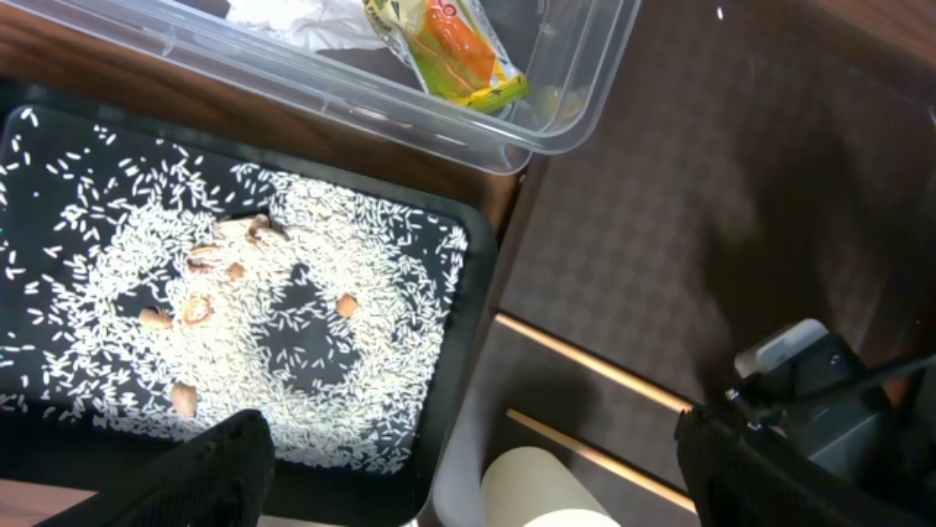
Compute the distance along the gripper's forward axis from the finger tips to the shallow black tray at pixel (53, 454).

11.1 cm

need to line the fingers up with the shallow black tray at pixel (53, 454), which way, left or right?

left

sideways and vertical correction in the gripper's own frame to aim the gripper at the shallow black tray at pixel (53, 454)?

22.5 cm to the left; 13.1 cm down

